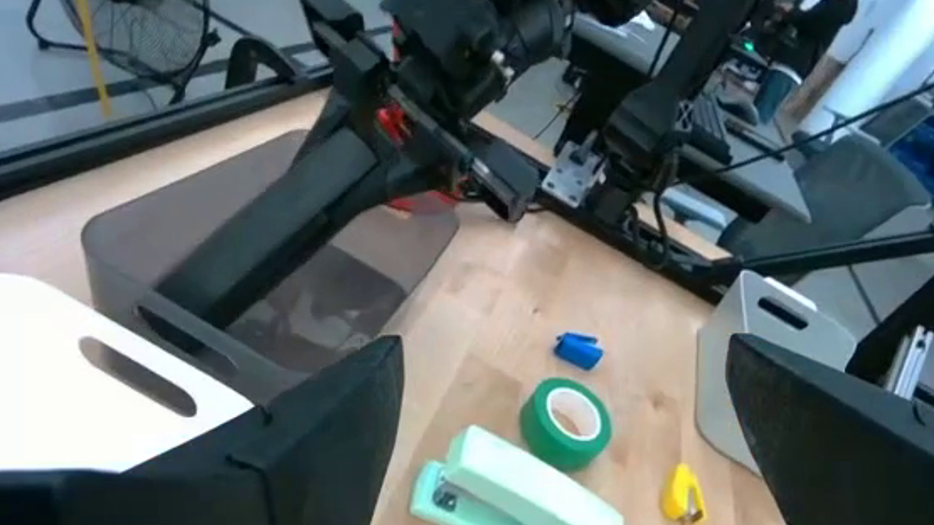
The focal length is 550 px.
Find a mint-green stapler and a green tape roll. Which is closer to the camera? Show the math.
Mint-green stapler: pixel (495, 495), depth ≈ 28.3 cm
Green tape roll: pixel (566, 426), depth ≈ 37.5 cm
Comparison: 28.3 < 37.5
Closer: mint-green stapler
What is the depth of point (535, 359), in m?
0.44
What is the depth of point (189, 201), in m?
0.31
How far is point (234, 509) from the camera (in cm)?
5.4
